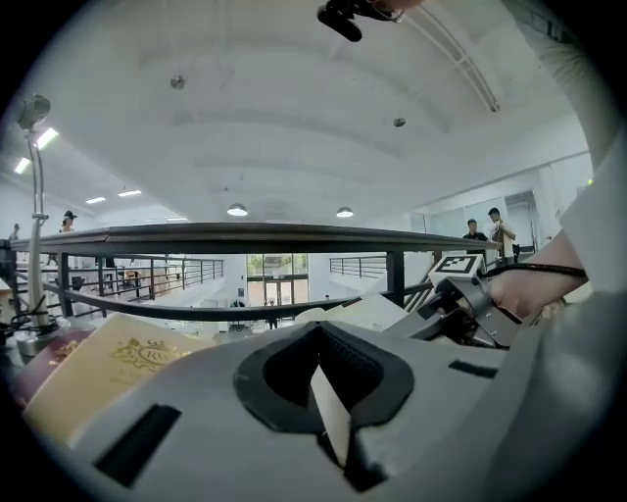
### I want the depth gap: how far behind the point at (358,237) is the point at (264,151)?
My estimate is 2.77 m.

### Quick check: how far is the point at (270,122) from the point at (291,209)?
Approximately 4.07 m.

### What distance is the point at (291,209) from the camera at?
Roughly 6.41 m from the viewpoint.

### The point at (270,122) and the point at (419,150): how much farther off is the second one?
Around 0.55 m deeper.

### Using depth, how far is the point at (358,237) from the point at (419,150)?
Estimated: 4.51 m.

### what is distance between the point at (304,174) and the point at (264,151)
Looks like 1.39 m.

